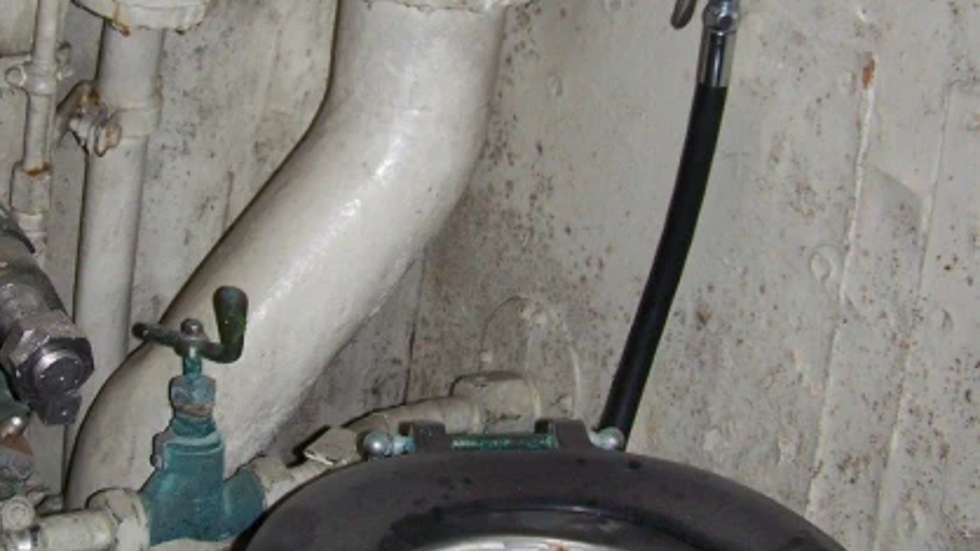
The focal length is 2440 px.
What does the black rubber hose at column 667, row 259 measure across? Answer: around 2 centimeters
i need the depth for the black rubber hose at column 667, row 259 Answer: around 179 centimeters
